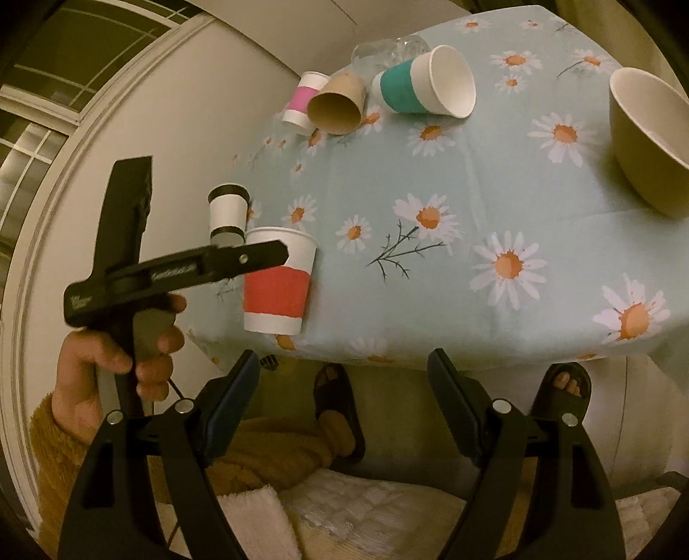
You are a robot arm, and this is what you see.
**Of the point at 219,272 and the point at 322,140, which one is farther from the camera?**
The point at 322,140

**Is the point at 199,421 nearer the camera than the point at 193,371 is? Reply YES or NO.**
YES

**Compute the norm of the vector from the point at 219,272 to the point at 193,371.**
Approx. 31.9 inches

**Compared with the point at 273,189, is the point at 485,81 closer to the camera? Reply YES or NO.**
YES

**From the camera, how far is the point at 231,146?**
Approx. 36.4 inches

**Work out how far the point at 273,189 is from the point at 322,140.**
Approx. 4.2 inches

